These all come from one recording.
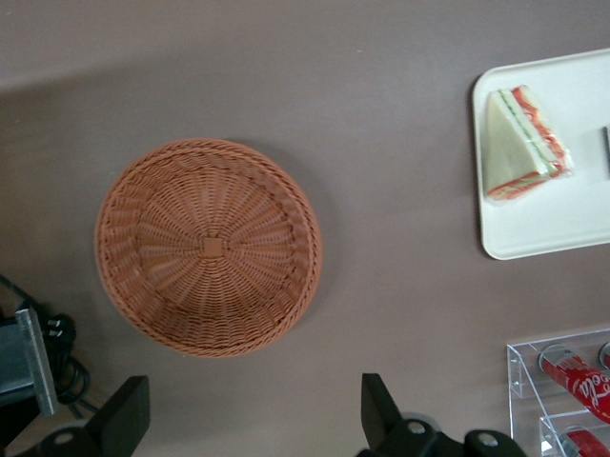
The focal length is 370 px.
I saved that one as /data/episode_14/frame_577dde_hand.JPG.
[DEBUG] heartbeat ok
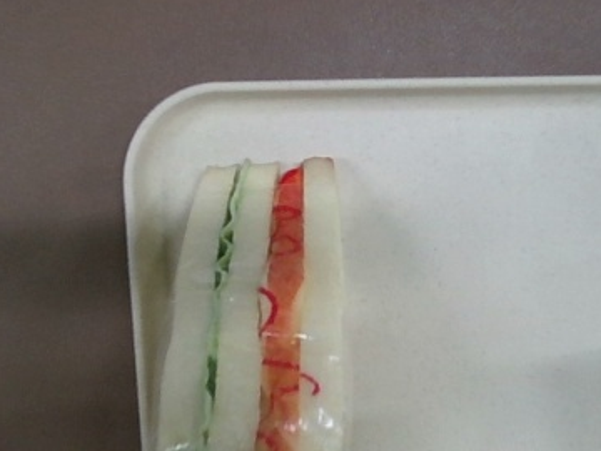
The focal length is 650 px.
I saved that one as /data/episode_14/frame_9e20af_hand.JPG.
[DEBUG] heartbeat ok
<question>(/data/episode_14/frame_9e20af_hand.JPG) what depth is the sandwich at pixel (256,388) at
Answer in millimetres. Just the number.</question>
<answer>167</answer>
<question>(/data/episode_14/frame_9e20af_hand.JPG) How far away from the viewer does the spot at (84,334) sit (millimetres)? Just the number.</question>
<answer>245</answer>
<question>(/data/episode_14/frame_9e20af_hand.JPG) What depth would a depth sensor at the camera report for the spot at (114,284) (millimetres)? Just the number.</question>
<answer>243</answer>
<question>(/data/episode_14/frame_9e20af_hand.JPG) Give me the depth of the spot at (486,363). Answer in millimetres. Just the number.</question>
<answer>242</answer>
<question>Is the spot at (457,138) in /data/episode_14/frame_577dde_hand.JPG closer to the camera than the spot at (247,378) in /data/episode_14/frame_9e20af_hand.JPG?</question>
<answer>Nope.</answer>
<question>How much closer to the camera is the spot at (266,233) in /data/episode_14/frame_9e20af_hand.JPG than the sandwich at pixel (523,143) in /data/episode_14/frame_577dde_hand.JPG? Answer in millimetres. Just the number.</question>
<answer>242</answer>
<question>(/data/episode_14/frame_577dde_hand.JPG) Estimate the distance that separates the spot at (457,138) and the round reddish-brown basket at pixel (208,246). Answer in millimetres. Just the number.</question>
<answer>376</answer>
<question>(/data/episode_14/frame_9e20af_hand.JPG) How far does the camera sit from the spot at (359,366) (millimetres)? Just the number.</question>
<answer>244</answer>
